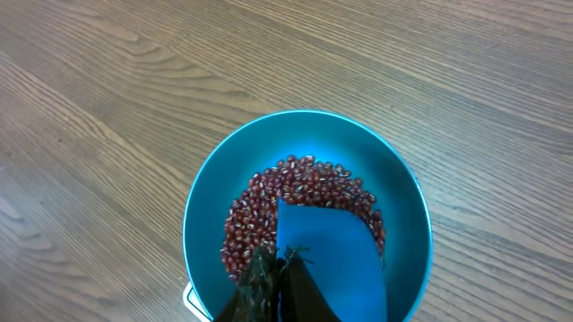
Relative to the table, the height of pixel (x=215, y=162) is 3.7 inches.
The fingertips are 7.8 inches off the table.
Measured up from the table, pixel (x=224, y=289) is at 3.1 inches.
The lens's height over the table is 11.6 inches.
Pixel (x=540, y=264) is 0.0 inches above the table.
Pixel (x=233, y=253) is 2.5 inches above the table.
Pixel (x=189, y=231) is 3.9 inches above the table.
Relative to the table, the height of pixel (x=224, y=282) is 3.0 inches.
